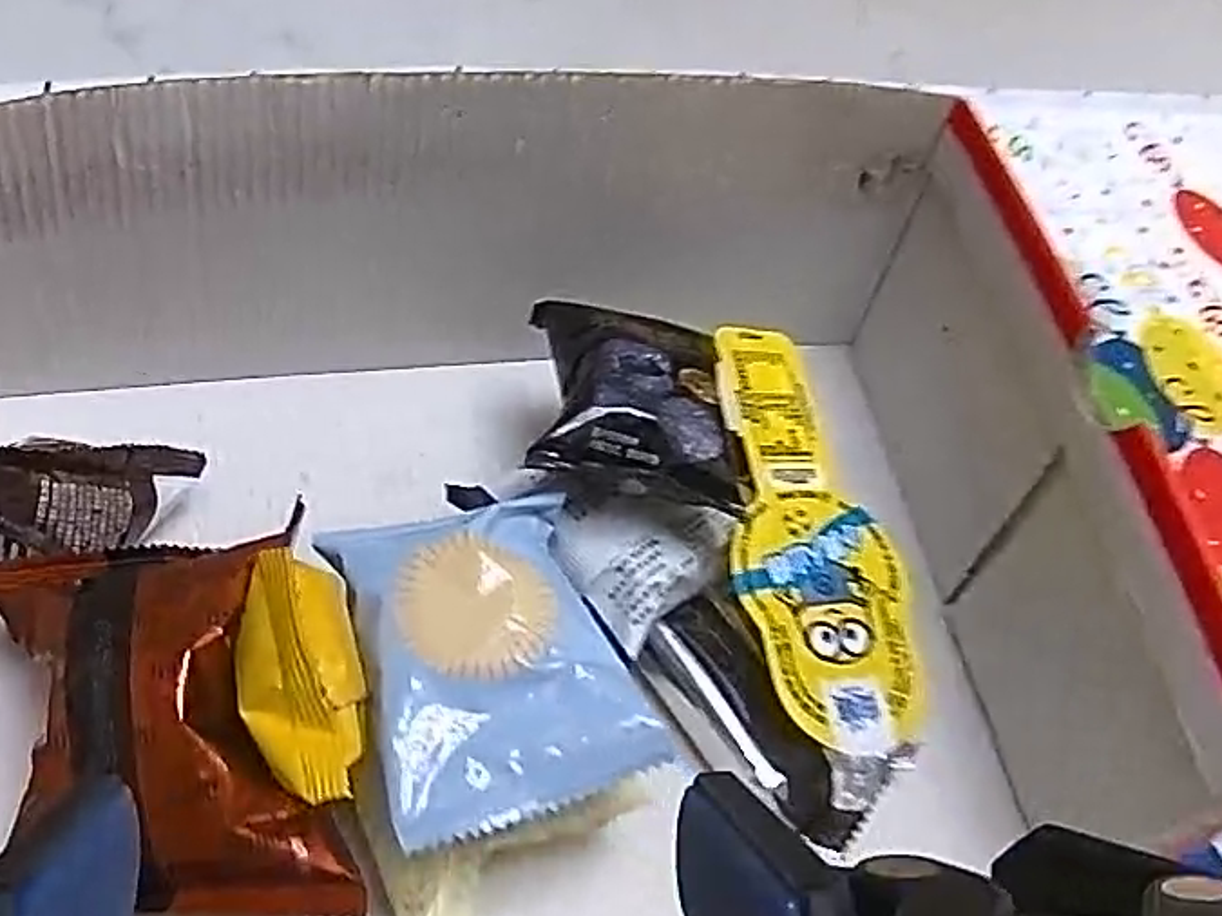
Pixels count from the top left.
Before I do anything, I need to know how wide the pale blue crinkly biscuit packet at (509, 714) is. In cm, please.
roughly 5.5 centimetres

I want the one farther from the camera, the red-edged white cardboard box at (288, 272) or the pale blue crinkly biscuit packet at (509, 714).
The red-edged white cardboard box lies farther out.

